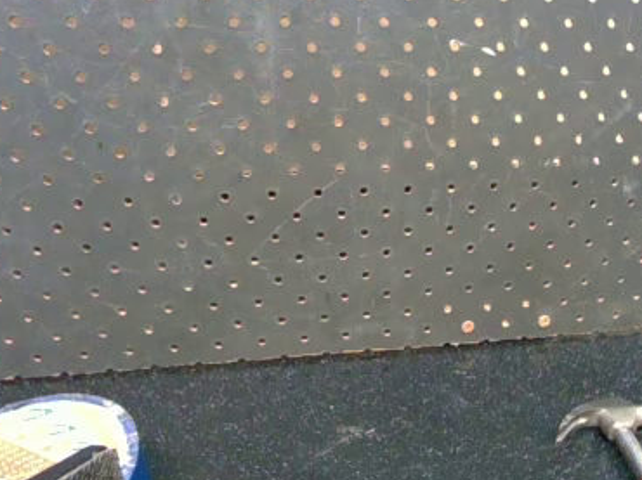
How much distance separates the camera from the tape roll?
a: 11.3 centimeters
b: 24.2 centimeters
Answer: b
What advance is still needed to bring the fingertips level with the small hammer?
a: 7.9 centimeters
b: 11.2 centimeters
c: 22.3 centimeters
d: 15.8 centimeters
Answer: d
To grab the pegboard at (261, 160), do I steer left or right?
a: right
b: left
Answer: b
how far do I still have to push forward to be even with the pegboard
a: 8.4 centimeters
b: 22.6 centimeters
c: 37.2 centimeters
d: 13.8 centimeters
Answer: b
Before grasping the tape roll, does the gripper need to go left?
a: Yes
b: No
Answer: a
